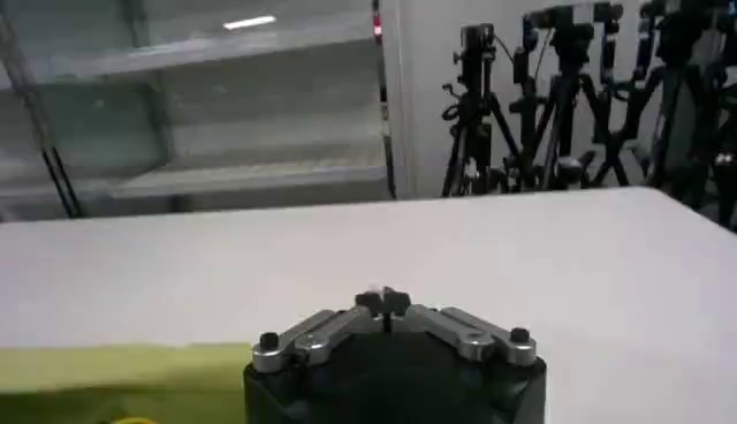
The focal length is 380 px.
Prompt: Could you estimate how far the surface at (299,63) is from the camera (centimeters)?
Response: Roughly 134.1 centimeters.

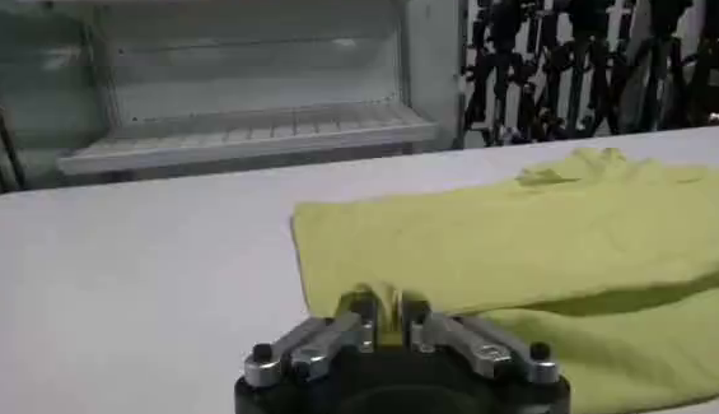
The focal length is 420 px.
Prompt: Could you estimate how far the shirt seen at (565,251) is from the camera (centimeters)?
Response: Roughly 34.0 centimeters.

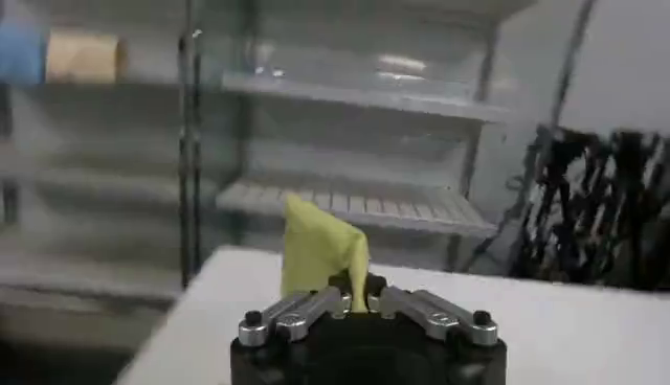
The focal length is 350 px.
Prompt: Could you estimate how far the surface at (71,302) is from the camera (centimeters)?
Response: Roughly 107.6 centimeters.

